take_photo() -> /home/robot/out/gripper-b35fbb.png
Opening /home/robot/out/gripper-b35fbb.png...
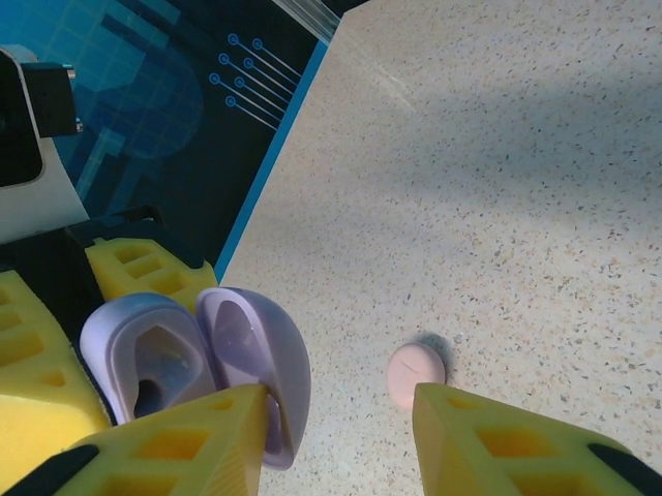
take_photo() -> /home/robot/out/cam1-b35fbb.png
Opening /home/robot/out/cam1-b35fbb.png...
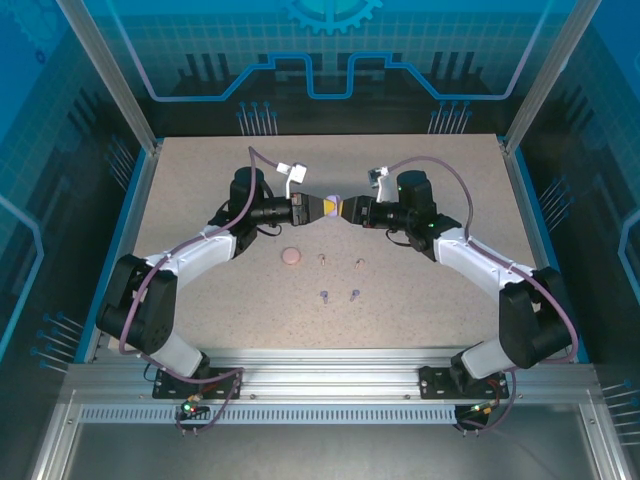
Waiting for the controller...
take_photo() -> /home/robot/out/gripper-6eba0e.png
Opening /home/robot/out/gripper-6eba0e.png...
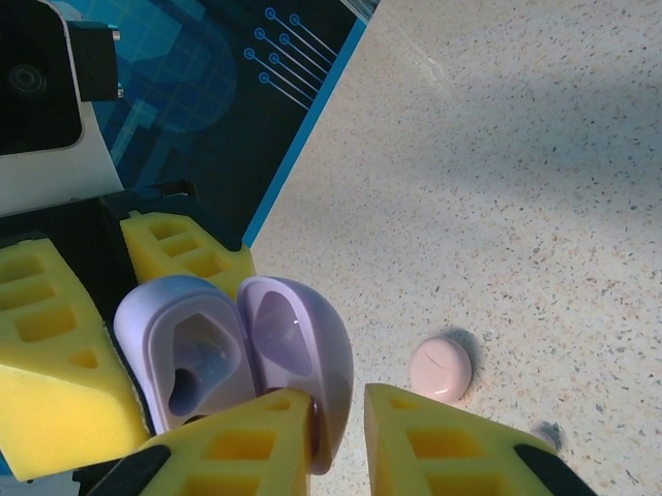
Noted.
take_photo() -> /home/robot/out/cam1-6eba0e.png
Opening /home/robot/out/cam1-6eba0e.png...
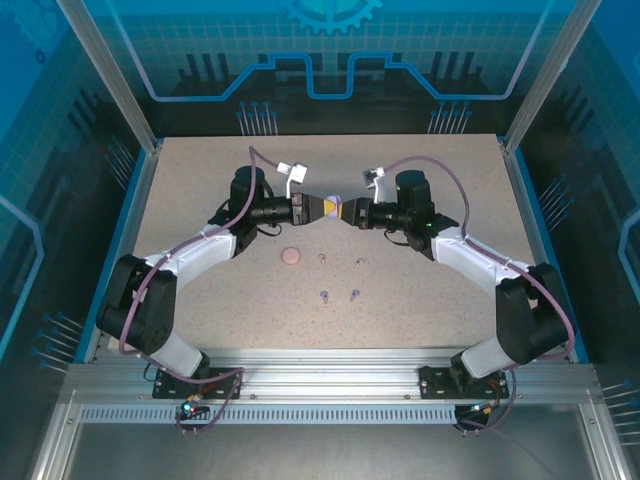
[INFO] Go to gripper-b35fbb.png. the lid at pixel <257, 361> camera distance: 3.4 inches
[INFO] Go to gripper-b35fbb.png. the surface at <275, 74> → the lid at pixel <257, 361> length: 28.9 inches
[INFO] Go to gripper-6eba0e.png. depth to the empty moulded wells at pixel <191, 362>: 3.2 inches
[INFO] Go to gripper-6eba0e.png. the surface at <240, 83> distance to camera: 26.4 inches
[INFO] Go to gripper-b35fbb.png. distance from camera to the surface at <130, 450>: 2.5 inches
